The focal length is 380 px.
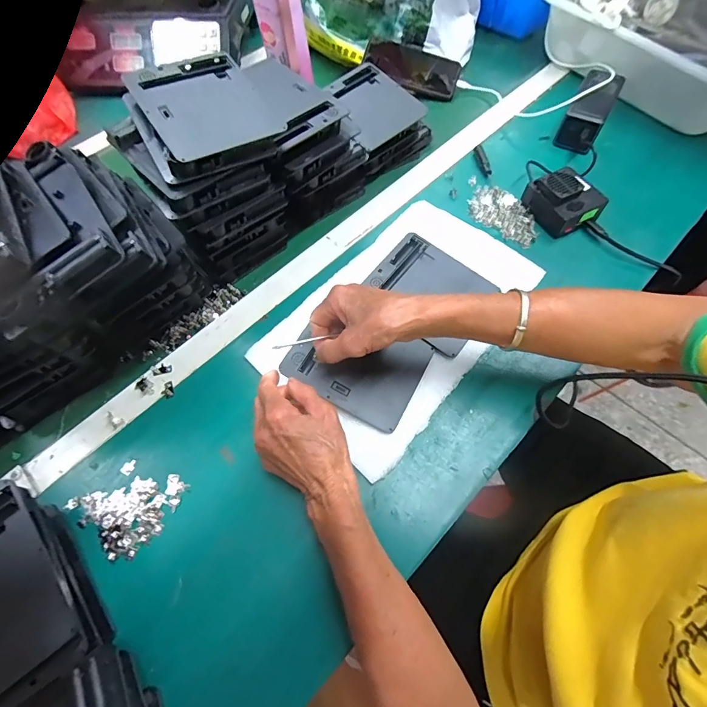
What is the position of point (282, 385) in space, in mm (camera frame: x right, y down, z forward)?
(-72, 33, 390)

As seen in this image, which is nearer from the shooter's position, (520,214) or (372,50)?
(520,214)

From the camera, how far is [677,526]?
0.258 m

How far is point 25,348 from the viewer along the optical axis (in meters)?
0.347

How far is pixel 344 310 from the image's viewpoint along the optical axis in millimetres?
346

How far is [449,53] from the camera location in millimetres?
661

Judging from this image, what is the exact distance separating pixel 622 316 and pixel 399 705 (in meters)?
0.326

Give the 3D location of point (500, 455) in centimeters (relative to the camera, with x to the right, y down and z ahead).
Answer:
(14.2, 9.8, 37.1)

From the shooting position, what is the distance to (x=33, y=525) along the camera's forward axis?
30.1 centimetres

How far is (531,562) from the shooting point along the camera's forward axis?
1.334 ft

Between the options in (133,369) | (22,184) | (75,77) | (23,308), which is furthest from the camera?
(75,77)

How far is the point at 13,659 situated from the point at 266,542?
7.52 inches

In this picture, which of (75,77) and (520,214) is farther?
(75,77)

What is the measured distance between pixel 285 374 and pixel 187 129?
250 millimetres

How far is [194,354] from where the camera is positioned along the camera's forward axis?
0.440 metres

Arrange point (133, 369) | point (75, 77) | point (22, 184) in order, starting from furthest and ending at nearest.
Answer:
point (75, 77) → point (133, 369) → point (22, 184)

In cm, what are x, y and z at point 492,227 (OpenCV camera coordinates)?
(18.3, -16.5, 50.4)

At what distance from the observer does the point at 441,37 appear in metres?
0.655

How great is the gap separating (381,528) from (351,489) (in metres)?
0.059

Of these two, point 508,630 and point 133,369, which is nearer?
point 508,630

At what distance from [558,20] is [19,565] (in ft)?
3.125

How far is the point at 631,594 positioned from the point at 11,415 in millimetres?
573

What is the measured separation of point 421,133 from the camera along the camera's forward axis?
22.30 inches
